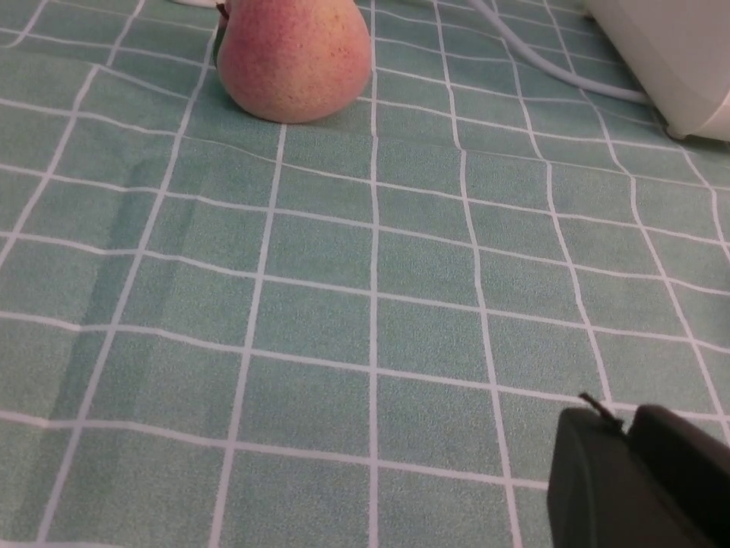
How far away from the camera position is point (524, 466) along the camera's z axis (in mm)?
234

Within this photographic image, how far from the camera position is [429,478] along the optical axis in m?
0.221

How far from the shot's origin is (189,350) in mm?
233

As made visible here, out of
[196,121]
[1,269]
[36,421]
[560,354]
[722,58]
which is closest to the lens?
[36,421]

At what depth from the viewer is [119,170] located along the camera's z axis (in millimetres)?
291

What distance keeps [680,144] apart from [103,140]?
333 millimetres

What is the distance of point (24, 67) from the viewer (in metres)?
0.322

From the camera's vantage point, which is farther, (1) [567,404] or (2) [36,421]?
(1) [567,404]

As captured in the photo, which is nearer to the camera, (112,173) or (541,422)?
(541,422)

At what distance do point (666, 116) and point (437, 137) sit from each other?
16.2 cm

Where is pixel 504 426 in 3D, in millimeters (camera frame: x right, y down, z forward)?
(49, 54, 243)

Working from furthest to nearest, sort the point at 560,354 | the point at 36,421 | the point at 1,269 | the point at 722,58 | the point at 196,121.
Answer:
the point at 722,58
the point at 196,121
the point at 560,354
the point at 1,269
the point at 36,421

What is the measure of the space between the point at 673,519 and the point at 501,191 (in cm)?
27.0

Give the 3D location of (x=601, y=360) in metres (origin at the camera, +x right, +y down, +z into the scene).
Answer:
(0.095, 0.035, 0.279)

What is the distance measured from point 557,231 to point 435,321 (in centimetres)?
9.7

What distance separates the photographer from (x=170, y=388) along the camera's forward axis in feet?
0.724

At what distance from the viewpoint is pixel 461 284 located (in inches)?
11.43

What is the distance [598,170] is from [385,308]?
0.174m

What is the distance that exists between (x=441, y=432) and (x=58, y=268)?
148 mm

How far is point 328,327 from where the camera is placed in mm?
255

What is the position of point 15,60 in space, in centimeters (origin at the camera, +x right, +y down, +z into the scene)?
(-16.5, -10.1, 32.3)

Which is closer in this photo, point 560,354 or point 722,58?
point 560,354

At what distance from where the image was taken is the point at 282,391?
0.756 ft
